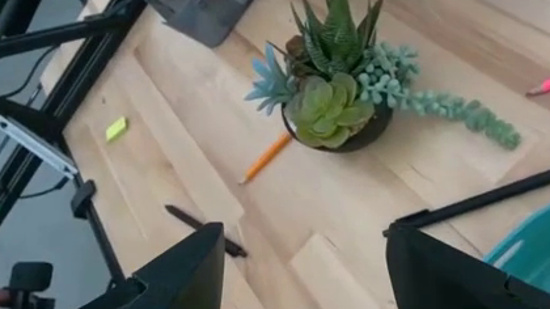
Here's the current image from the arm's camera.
Depth estimate for the point at (x=53, y=134), please. Round it.
74 cm
Depth estimate for the point at (x=536, y=169), please. Round it.
32 cm
Estimate the camera's range to the point at (x=313, y=71). Round it.
36 cm
Estimate depth: the point at (x=15, y=186). Round it.
77 cm
The point at (x=462, y=164) and the point at (x=202, y=26): which of them is farther from the lens?
The point at (x=202, y=26)
quick q: the point at (x=381, y=110) under 20 cm from the cam?
No
Report the point-to-point distance between the point at (x=536, y=169) and the point at (x=53, y=134). Round it.
72 cm
